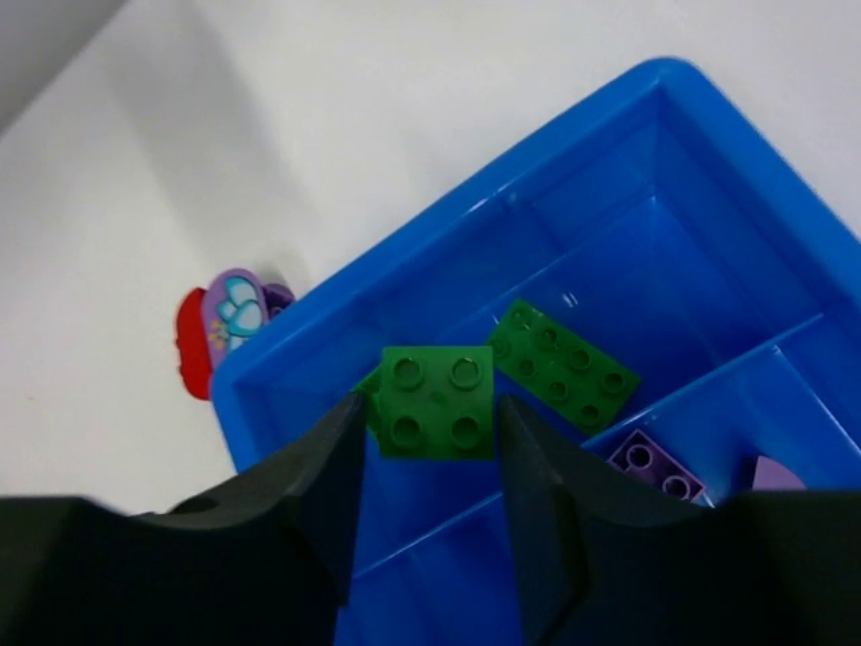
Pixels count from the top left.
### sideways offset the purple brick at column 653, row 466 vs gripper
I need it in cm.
That's 8.1 cm right.

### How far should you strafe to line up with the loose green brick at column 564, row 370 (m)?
My estimate is 0.055 m right.

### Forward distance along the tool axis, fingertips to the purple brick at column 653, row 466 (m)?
That'd be 0.007 m.

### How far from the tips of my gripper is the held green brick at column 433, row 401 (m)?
0.006 m in a straight line.

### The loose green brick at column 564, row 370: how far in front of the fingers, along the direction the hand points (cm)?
Roughly 5.0 cm ahead of the tips.

